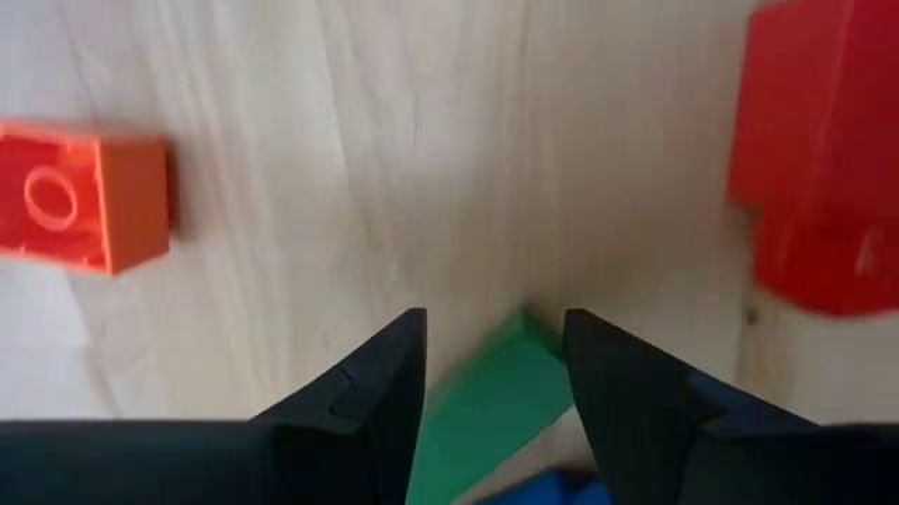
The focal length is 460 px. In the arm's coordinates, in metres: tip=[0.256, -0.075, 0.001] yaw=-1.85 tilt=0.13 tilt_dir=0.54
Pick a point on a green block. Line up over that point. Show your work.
Green block: pixel (490, 407)
Going straight down, the gripper lands at: (495, 315)
Gap right in the picture ≈ -0.002 m
Gap up in the picture ≈ -0.022 m
Picture right, in the arm's axes = (cos(yaw), sin(yaw)) = (cos(-1.85), sin(-1.85)) = (-0.276, -0.961)
Picture up, in the arm's axes = (-sin(yaw), cos(yaw)) = (0.961, -0.276)
Move = gap right * picture right + gap up * picture up = -0.002 * (-0.276, -0.961) + (-0.022) * (0.961, -0.276) = (-0.021, 0.008) m
Target = tip + move = (0.256, -0.075) + (-0.021, 0.008) = (0.235, -0.067) m
Distance to move = sqrt((-0.021)^2 + 0.008^2) = 0.022 m
Lined up already (within 0.02 m)? 0.022 >= 0.02, so no
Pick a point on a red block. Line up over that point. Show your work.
Red block: pixel (823, 167)
Going straight down, the gripper lands at: (495, 315)
Gap right in the picture ≈ 0.054 m
Gap up in the picture ≈ 0.041 m
Picture right, in the arm's axes = (cos(yaw), sin(yaw)) = (cos(-1.85), sin(-1.85)) = (-0.276, -0.961)
Picture up, in the arm's axes = (-sin(yaw), cos(yaw)) = (0.961, -0.276)
Move = gap right * picture right + gap up * picture up = 0.054 * (-0.276, -0.961) + 0.041 * (0.961, -0.276) = (0.024, -0.063) m
Target = tip + move = (0.256, -0.075) + (0.024, -0.063) = (0.280, -0.138) m
Distance to move = sqrt(0.024^2 + (-0.063)^2) = 0.067 m
Lined up already (within 0.02 m)? 0.067 >= 0.02, so no
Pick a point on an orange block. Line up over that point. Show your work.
Orange block: pixel (84, 197)
Going straight down, the gripper lands at: (495, 315)
Gap right in the picture ≈ -0.094 m
Gap up in the picture ≈ 0.034 m
Picture right, in the arm's axes = (cos(yaw), sin(yaw)) = (cos(-1.85), sin(-1.85)) = (-0.276, -0.961)
Picture up, in the arm's axes = (-sin(yaw), cos(yaw)) = (0.961, -0.276)
Move = gap right * picture right + gap up * picture up = -0.094 * (-0.276, -0.961) + 0.034 * (0.961, -0.276) = (0.059, 0.081) m
Target = tip + move = (0.256, -0.075) + (0.059, 0.081) = (0.315, 0.006) m
Distance to move = sqrt(0.059^2 + 0.081^2) = 0.100 m
Lined up already (within 0.02 m)? 0.100 >= 0.02, so no
